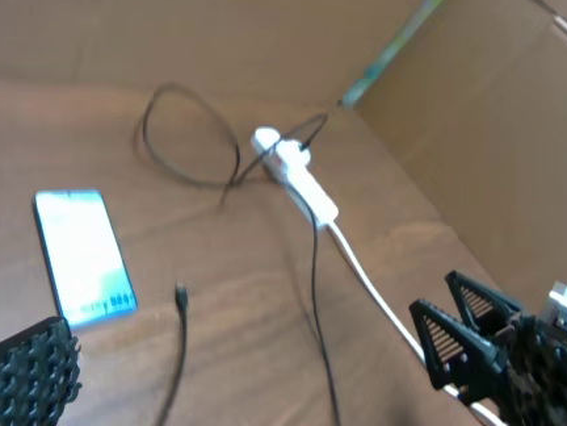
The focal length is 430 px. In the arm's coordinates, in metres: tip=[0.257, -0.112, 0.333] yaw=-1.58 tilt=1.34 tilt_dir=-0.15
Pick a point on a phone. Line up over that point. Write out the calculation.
Phone: at (85, 258)
Going straight down, the gripper lands: below the image
Error right in the image ≈ -0.034 m
Error up in the image ≈ 0.238 m
Image right, in the arm's axes = (cos(yaw), sin(yaw)) = (cos(-1.58), sin(-1.58)) = (-0.009, -1.000)
Image up, in the arm's axes = (-sin(yaw), cos(yaw)) = (1.000, -0.009)
Move = error right · image right + error up · image up = -0.034 · (-0.009, -1.000) + 0.238 · (1.000, -0.009) = (0.238, 0.032) m
Goal = tip + move = (0.257, -0.112) + (0.238, 0.032) = (0.495, -0.080) m
Length of the move = √(0.238² + 0.032²) = 0.240 m
Already lined up (within 0.02 m)? 0.240 ≥ 0.02, so no
